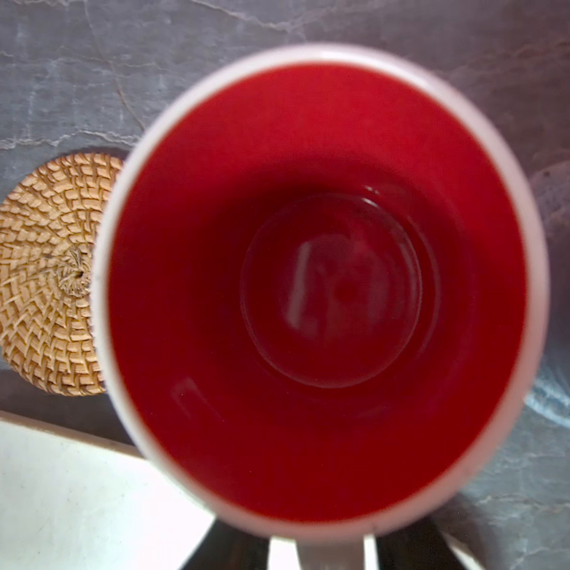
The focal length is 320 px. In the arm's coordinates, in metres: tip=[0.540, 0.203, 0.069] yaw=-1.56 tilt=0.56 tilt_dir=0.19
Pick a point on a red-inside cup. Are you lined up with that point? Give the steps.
Red-inside cup: pixel (320, 280)
Spot straight below the gripper: (313, 459)
Offset right in the image ≈ -0.001 m
Offset up in the image ≈ 0.052 m
Image right, in the arm's axes = (cos(yaw), sin(yaw)) = (cos(-1.56), sin(-1.56)) = (0.011, -1.000)
Image up, in the arm's axes = (-sin(yaw), cos(yaw)) = (1.000, 0.011)
Move = offset right · image right + offset up · image up = -0.001 · (0.011, -1.000) + 0.052 · (1.000, 0.011) = (0.052, 0.002) m
Target = tip + move = (0.540, 0.203) + (0.052, 0.002) = (0.592, 0.205) m
Distance to move = √(0.052² + 0.002²) = 0.052 m
Lined up (within 0.02 m)? 0.052 ≥ 0.02, so no
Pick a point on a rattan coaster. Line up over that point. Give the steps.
Rattan coaster: pixel (39, 244)
Spot straight below the gripper: (313, 459)
Offset right in the image ≈ -0.136 m
Offset up in the image ≈ 0.069 m
Image right, in the arm's axes = (cos(yaw), sin(yaw)) = (cos(-1.56), sin(-1.56)) = (0.011, -1.000)
Image up, in the arm's axes = (-sin(yaw), cos(yaw)) = (1.000, 0.011)
Move = offset right · image right + offset up · image up = -0.136 · (0.011, -1.000) + 0.069 · (1.000, 0.011) = (0.068, 0.137) m
Target = tip + move = (0.540, 0.203) + (0.068, 0.137) = (0.608, 0.340) m
Distance to move = √(0.068² + 0.137²) = 0.153 m
Lined up to begin with (within 0.02 m)? 0.153 ≥ 0.02, so no
